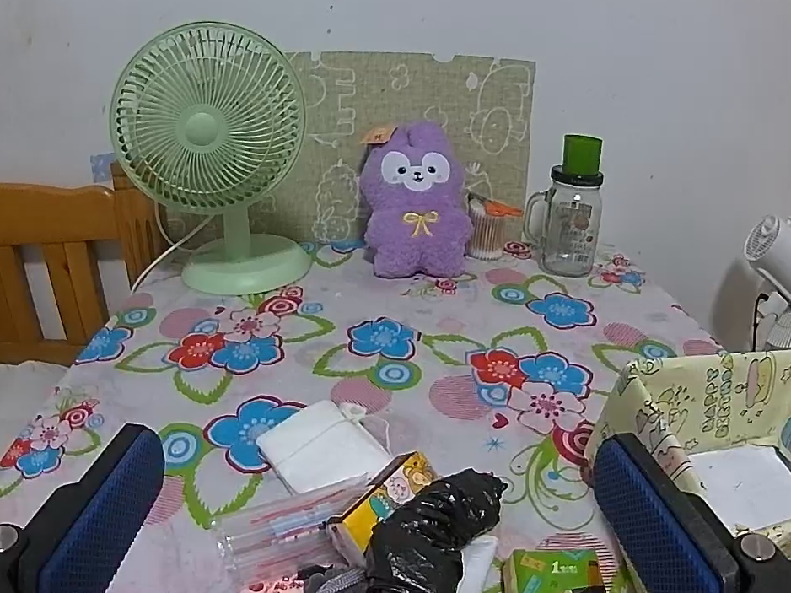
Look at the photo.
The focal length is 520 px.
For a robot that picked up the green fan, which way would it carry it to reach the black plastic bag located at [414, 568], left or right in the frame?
right
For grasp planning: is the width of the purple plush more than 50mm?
yep
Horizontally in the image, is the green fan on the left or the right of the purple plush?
left
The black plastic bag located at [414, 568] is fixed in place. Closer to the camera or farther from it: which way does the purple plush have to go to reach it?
closer
